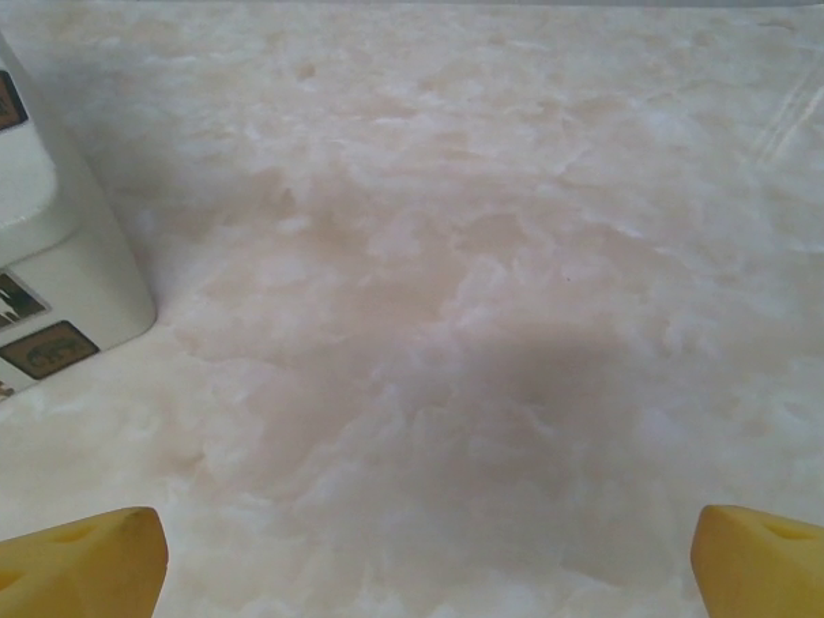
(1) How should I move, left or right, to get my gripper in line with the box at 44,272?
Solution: For the box at 44,272, it's left.
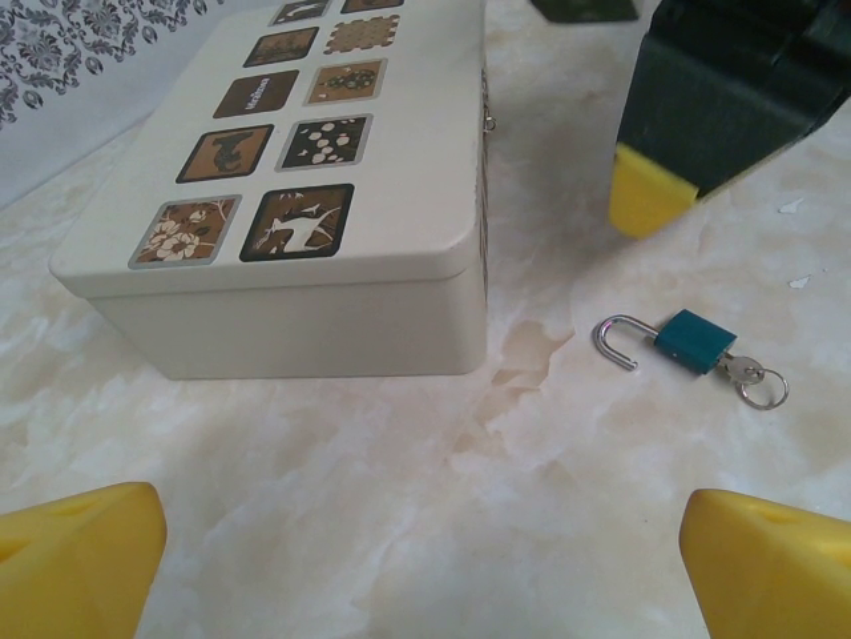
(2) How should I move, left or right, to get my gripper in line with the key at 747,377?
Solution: For the key at 747,377, it's right.
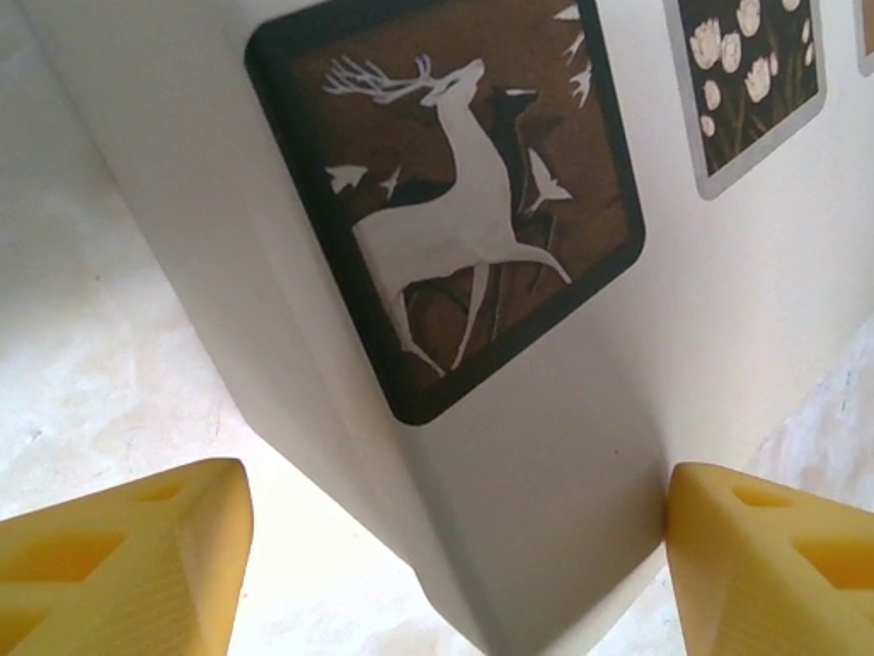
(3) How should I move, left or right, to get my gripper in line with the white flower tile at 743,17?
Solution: For the white flower tile at 743,17, it's right.
